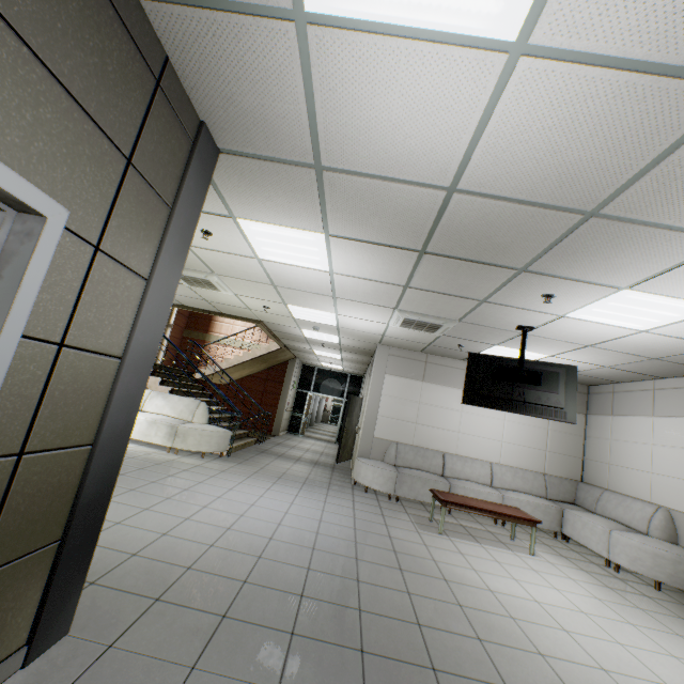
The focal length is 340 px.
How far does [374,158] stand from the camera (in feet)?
7.73

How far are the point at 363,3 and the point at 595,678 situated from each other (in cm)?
459

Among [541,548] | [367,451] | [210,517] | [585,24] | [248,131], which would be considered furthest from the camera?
[367,451]

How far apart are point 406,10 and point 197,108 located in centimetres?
146

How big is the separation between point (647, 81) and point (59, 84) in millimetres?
2514

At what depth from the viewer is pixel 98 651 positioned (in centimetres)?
192

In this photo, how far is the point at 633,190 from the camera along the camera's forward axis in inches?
85.2

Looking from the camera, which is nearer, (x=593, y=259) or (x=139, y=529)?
(x=593, y=259)

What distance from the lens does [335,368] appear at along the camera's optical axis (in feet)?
51.0

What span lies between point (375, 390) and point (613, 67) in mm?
7041

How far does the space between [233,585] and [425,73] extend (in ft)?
12.4

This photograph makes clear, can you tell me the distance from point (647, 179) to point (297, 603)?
386 cm

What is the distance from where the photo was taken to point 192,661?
1994 mm

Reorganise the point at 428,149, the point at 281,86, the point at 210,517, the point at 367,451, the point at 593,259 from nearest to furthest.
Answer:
the point at 281,86 < the point at 428,149 < the point at 593,259 < the point at 210,517 < the point at 367,451

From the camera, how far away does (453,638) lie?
2.74m

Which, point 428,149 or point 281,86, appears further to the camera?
point 428,149

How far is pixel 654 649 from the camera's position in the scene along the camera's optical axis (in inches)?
128

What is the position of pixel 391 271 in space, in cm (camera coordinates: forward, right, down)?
(411, 60, -84)

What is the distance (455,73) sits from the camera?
1.68m

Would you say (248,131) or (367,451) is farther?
(367,451)

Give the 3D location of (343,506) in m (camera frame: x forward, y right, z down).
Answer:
(5.83, 0.03, 2.80)

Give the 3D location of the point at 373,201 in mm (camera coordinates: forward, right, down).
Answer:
(2828, 261, -1162)

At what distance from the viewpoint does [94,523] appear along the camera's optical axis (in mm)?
2039
